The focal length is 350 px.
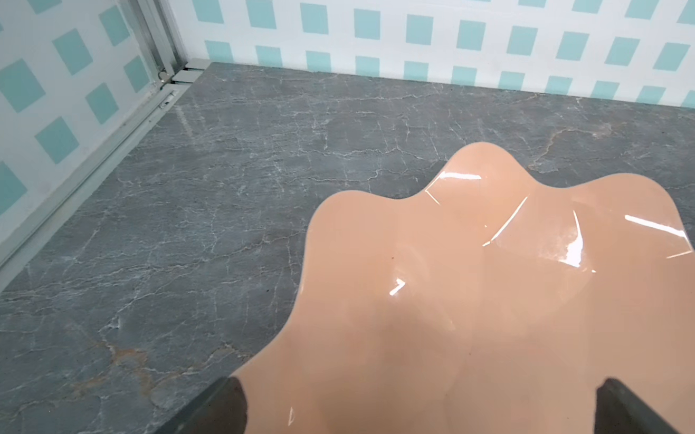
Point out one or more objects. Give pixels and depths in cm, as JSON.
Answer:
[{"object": "empty pink wavy dish", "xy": [506, 310], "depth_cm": 19.3}]

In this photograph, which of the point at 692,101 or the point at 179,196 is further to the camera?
the point at 692,101

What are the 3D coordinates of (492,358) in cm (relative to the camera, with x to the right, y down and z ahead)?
(7.8, 7.1, 18.1)

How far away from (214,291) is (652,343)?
0.824 feet

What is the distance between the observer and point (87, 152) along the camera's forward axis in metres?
0.40

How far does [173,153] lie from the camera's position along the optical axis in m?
0.32

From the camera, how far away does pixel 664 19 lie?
32.2 centimetres

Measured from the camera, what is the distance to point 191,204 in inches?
11.11

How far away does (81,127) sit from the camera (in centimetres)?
38.7

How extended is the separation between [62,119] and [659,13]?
600mm

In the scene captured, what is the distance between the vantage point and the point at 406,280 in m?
0.20

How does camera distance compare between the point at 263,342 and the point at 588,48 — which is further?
the point at 588,48

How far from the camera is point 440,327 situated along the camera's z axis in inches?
7.51

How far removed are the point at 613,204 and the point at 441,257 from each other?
10.2cm

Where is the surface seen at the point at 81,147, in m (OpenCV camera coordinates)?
(-0.244, -0.062, 0.388)

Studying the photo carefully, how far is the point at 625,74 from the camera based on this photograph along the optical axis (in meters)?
0.37

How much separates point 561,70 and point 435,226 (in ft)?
1.06

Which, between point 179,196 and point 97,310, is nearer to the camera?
point 97,310
